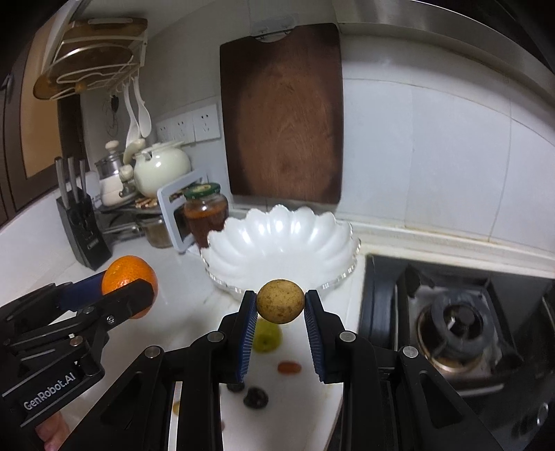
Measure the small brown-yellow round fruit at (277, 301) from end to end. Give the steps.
Physical span ≈ 2.6 cm
Opposite edges: (256, 301), (304, 301)
Span in the image = 304 - 256 = 48 px
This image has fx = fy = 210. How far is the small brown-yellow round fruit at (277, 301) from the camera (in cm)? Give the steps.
Distance = focal length × physical span / span in the image = 210 × 2.6 / 48 = 11.4 cm
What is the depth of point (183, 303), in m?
0.347
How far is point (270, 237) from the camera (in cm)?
48.3
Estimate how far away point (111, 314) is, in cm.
8.0
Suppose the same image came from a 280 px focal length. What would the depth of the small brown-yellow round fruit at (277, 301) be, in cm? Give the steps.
Distance = focal length × physical span / span in the image = 280 × 2.6 / 48 = 15.2 cm
